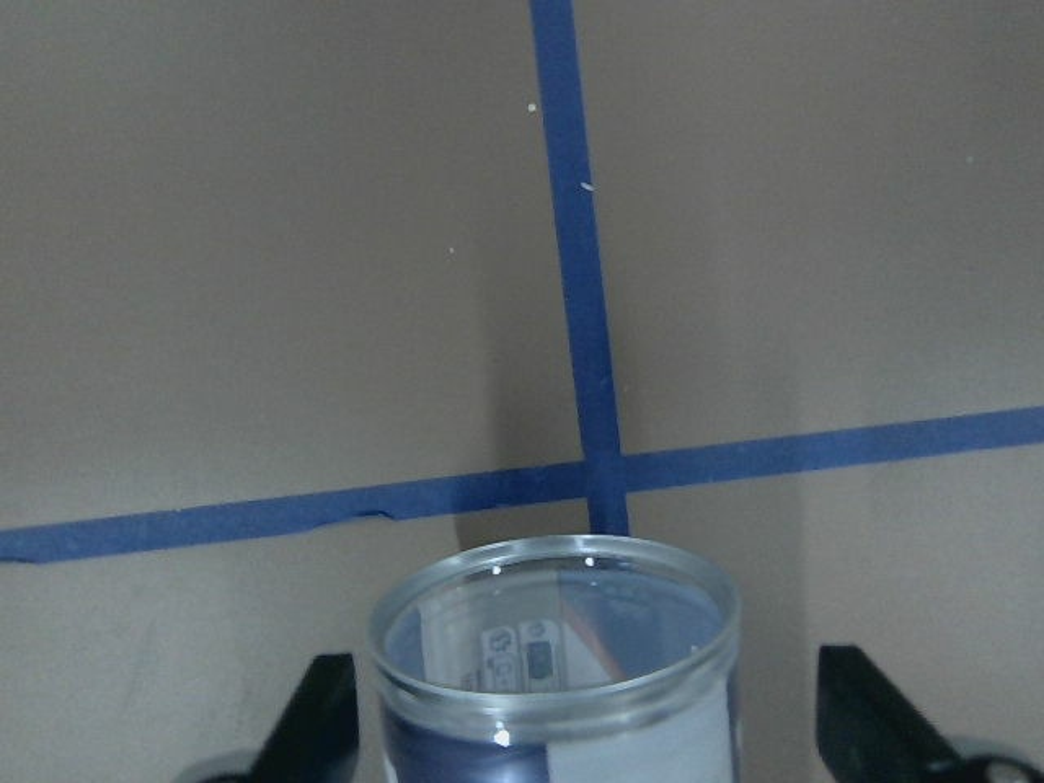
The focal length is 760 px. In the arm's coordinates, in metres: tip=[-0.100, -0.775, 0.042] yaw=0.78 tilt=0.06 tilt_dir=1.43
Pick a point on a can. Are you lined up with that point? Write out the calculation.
Can: at (557, 659)
Where the gripper would land: (581, 666)
Error right in the picture ≈ -0.003 m
Error up in the picture ≈ -0.014 m
Picture right, in the arm's axes = (cos(yaw), sin(yaw)) = (cos(0.78), sin(0.78)) = (0.711, 0.703)
Picture up, in the arm's axes = (-sin(yaw), cos(yaw)) = (-0.703, 0.711)
Move = error right × picture right + error up × picture up = -0.003 × (0.711, 0.703) + (-0.014) × (-0.703, 0.711) = (0.008, -0.012) m
Target = tip + move = (-0.100, -0.775) + (0.008, -0.012) = (-0.092, -0.787) m
Distance to move = √(0.008² + (-0.012)²) = 0.014 m
Lined up (within 0.02 m)? 0.014 < 0.02, so yes
